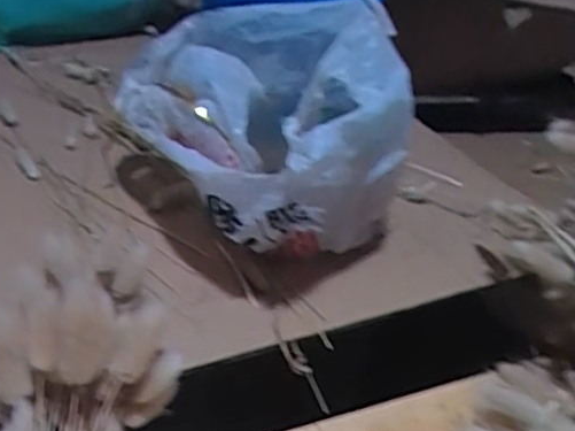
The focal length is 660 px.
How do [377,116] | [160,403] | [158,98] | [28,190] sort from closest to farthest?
1. [160,403]
2. [377,116]
3. [158,98]
4. [28,190]

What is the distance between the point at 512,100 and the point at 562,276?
761 mm

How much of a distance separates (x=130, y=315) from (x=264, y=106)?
11.72 inches

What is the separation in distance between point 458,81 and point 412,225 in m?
0.52

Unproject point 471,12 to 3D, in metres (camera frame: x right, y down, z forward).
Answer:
(0.283, -0.313, 1.031)

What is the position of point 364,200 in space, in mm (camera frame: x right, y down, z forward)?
(66, -13, 575)

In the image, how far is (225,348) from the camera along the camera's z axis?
1.619 ft

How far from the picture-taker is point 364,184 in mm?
555

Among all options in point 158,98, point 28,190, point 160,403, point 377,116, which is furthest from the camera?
point 28,190

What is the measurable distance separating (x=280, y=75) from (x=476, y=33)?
20.81 inches

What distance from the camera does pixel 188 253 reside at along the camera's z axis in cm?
59.6

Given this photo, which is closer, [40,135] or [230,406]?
[230,406]

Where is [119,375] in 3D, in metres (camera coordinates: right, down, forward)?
(-0.089, 0.085, 0.349)

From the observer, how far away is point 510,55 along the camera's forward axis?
1.12 metres

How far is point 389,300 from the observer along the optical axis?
577mm

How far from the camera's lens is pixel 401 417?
0.50 metres

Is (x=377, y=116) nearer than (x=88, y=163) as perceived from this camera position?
Yes

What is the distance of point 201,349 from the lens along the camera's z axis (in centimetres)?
48.4

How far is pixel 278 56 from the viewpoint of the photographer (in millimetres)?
649

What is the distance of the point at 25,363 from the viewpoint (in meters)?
0.34

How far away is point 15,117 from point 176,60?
237 millimetres

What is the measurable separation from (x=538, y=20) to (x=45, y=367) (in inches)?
39.13

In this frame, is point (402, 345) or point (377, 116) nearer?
point (377, 116)
